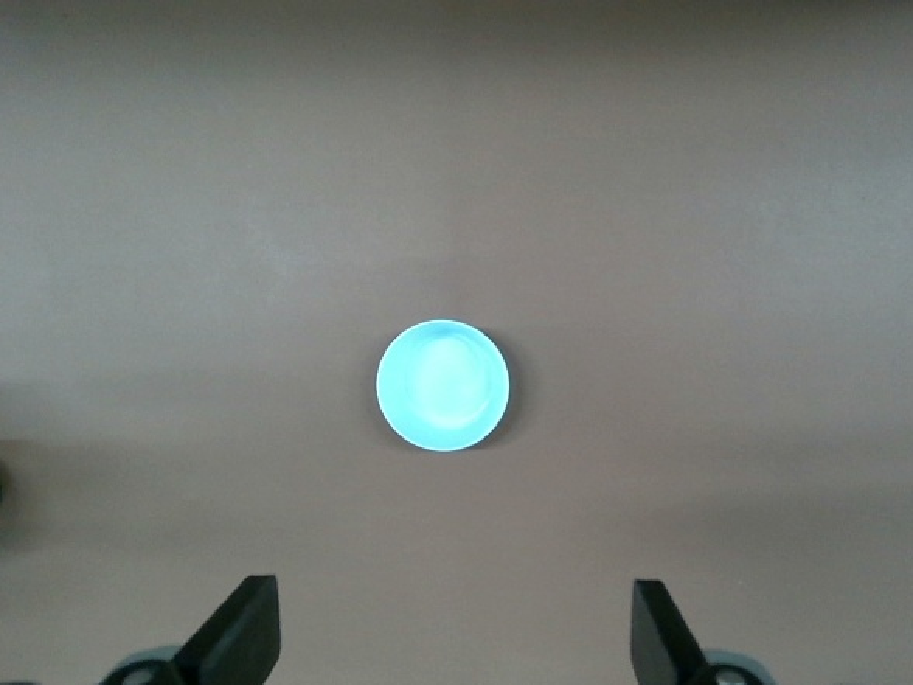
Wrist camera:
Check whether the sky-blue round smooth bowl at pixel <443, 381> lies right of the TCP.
No.
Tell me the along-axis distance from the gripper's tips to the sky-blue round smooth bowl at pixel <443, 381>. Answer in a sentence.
Moving straight along its axis, the tool tip reaches the level of the sky-blue round smooth bowl at pixel <443, 381> after 420 mm.
